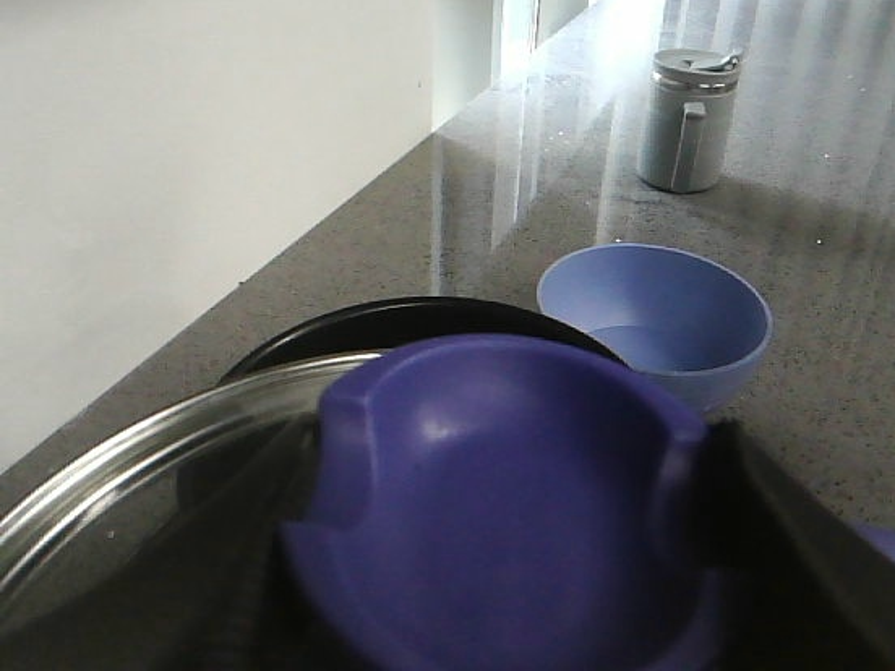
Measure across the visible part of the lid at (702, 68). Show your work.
True size ≈ 8.0 cm
Edges: (655, 68), (740, 68)
Size in the image = 740 - 655 = 85 px
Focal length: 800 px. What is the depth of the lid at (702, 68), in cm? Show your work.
Depth = focal length · true size / size in the image = 800 · 8.0 / 85 = 75.3 cm
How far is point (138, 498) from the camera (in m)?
0.214
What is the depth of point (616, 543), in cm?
11.1
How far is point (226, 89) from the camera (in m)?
0.535
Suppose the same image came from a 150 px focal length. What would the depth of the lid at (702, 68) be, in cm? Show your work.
Depth = focal length · true size / size in the image = 150 · 8.0 / 85 = 14.1 cm
